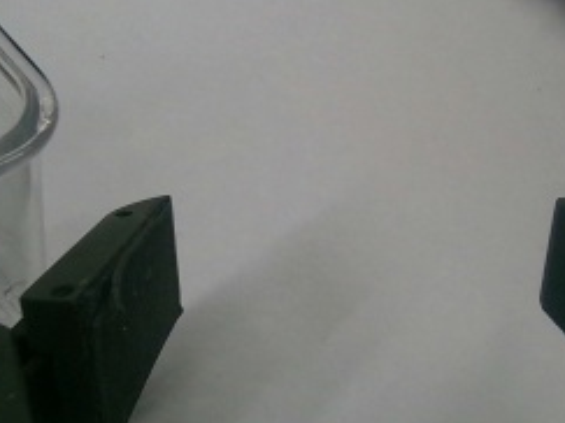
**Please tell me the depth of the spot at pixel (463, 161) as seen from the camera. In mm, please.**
Maybe 199 mm.

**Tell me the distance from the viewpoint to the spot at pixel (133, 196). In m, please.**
Close to 0.144 m.

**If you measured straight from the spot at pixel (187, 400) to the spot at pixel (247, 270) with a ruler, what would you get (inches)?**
1.5 in

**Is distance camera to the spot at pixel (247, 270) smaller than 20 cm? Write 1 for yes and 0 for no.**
1

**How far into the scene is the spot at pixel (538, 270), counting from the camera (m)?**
Approximately 0.180 m.

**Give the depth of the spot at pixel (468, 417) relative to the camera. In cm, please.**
Somewhere near 13.9 cm.

